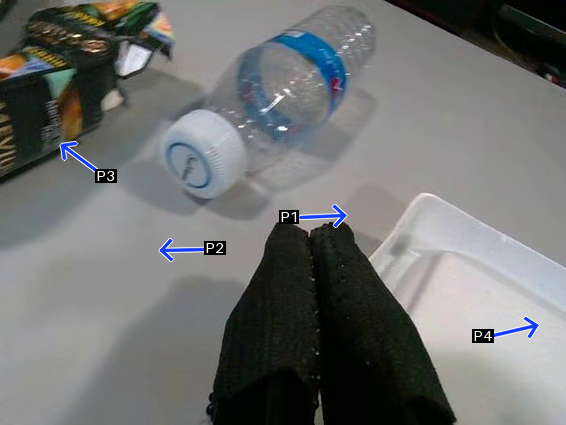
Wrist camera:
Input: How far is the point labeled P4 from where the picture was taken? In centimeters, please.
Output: 15.9
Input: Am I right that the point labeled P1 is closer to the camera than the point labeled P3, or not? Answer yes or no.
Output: No
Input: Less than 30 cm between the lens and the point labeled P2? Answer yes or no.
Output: Yes
